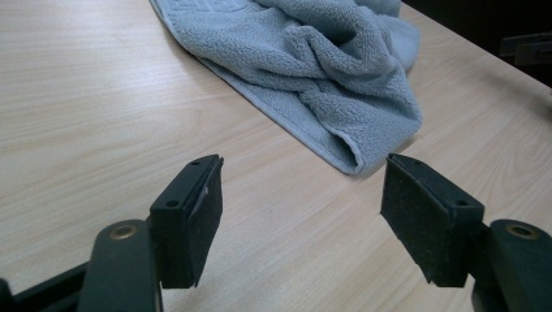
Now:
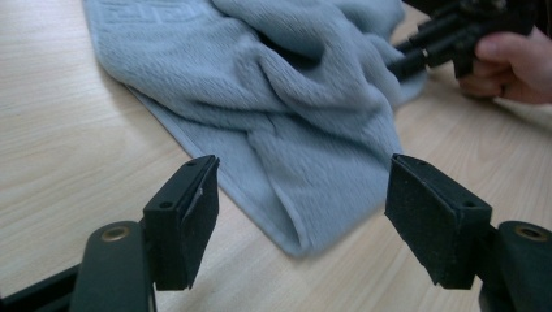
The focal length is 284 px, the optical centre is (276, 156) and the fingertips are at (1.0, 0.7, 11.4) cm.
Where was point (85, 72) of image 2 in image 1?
[162, 53]
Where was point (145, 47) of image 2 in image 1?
[213, 27]
